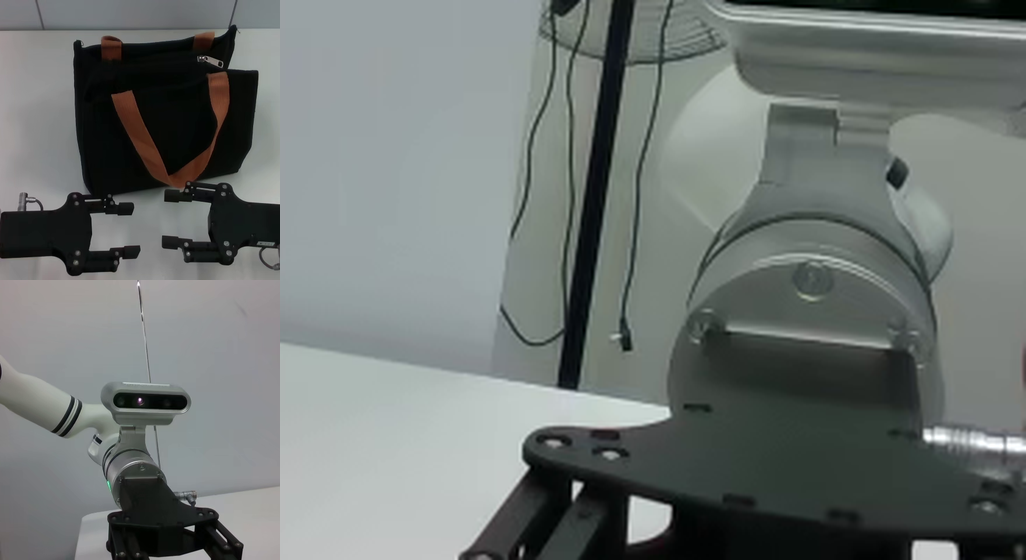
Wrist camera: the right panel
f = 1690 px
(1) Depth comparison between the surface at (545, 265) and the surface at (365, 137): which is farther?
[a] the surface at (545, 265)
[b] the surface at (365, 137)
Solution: [a] the surface at (545, 265)
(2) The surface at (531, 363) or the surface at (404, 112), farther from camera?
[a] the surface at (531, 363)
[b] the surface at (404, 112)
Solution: [a] the surface at (531, 363)
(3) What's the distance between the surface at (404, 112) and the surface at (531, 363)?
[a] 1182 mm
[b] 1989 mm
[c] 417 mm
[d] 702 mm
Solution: [b] 1989 mm
